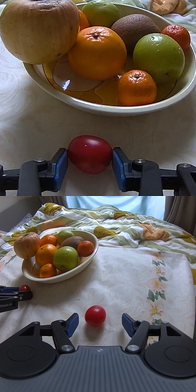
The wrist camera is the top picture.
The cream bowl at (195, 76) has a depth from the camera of 0.186 m.
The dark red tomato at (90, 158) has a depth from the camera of 0.136 m.
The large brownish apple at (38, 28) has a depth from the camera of 0.143 m.
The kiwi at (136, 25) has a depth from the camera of 0.219 m.
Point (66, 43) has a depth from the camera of 0.163 m.
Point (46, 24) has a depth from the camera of 0.143 m.
